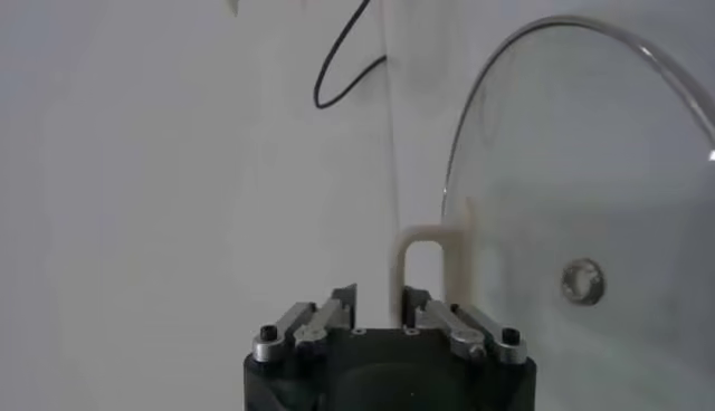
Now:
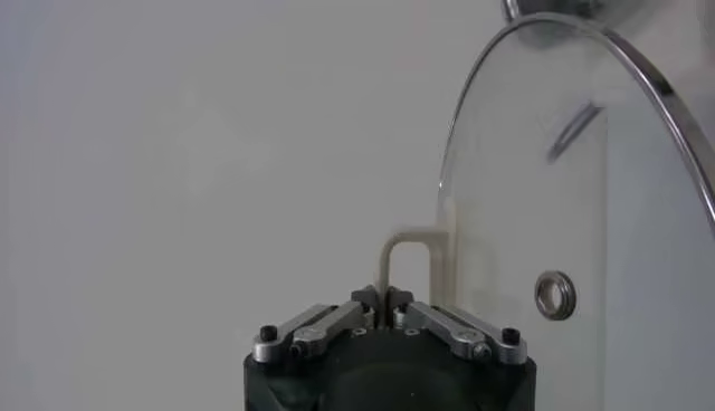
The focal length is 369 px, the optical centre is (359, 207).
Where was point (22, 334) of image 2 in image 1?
out of view
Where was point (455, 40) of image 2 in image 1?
[251, 16]
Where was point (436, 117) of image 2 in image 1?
[238, 83]
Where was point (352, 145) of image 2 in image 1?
[163, 111]
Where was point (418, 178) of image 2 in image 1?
[225, 137]
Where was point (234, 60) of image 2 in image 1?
[41, 37]
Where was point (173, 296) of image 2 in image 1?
out of view
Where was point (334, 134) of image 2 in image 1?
[145, 102]
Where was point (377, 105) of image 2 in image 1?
[184, 75]
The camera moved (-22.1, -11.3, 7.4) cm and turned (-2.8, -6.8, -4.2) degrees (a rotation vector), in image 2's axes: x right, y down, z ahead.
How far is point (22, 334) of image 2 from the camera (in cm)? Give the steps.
Match in image 1: out of view, so can't triangulate
Estimated depth ≈ 54.8 cm
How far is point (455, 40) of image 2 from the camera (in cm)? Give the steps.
Match in image 1: (251, 16)
Lens distortion: small
Corrected for the turn = (251, 16) rotated by (2.8, 6.8, 4.2) degrees = (310, -8)
Shift in x = 310 − 455 = -145 px
Pixels from centre = 310 − 359 = -49 px
Depth = (focal length × move right − pixels from centre × move ahead) / shift = (369 × (-22.1) − (-49) × 7.4) / (-145) = (-8154.9 − (-362.6)) / (-145) = -7792.3 / (-145) = 53.7 cm
